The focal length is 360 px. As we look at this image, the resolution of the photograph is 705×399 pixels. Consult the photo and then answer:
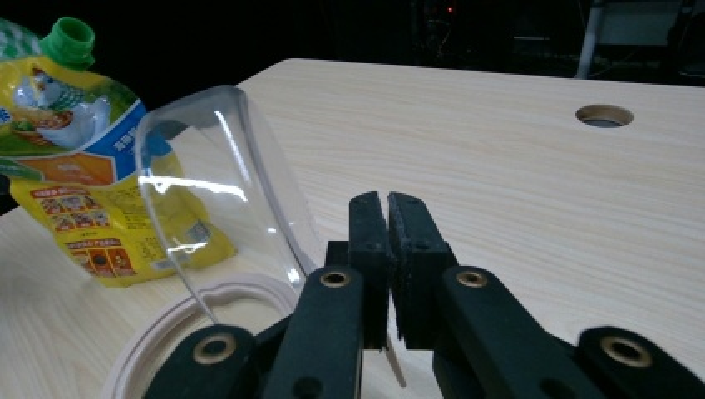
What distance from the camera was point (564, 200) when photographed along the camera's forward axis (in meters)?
0.286

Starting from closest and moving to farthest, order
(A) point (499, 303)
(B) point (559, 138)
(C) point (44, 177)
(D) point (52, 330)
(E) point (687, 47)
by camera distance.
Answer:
(A) point (499, 303) < (C) point (44, 177) < (D) point (52, 330) < (B) point (559, 138) < (E) point (687, 47)

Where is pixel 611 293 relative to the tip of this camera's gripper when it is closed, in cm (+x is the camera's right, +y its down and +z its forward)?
(15.1, 4.9, 10.8)

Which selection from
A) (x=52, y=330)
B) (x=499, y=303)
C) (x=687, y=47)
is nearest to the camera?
(x=499, y=303)

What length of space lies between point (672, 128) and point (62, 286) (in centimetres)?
56.9

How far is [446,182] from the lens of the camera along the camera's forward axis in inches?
12.95

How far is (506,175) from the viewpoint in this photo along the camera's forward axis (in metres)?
0.321

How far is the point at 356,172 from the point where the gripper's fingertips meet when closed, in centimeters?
25.7

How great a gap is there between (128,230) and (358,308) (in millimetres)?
260

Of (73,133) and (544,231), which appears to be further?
(544,231)

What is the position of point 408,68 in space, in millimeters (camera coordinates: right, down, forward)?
(88, -202, 553)

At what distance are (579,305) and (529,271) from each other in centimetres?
3.4

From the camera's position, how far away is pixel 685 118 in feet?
1.110

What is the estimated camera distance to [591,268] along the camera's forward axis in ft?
0.774

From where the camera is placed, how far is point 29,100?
19.9 centimetres

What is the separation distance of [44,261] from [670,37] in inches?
49.84

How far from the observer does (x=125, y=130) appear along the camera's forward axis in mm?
218

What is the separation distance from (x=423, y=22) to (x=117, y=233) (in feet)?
6.070

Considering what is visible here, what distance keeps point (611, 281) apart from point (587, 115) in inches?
8.95

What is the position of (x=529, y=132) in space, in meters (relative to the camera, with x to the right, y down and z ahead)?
(0.182, -0.070, 0.367)

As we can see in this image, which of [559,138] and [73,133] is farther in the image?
[559,138]

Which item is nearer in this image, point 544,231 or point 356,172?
point 544,231

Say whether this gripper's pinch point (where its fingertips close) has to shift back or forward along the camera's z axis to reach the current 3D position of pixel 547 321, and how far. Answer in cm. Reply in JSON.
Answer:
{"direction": "forward", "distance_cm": 10.1}

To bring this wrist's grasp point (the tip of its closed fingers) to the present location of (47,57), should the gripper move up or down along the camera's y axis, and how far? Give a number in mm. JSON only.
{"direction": "up", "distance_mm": 85}

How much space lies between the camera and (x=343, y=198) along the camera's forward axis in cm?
33.8

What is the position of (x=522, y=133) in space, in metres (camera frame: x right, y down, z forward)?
(0.175, -0.068, 0.365)

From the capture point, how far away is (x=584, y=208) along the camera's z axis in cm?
27.6
